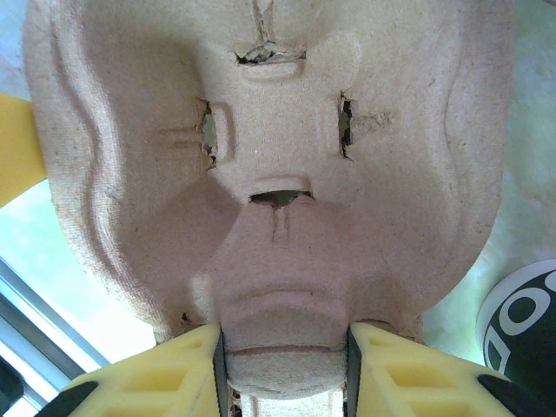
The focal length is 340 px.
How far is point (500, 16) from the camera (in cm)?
6.9
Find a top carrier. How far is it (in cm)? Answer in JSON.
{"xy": [268, 175], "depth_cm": 11.7}
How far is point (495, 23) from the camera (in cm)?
7.0
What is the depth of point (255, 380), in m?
0.084
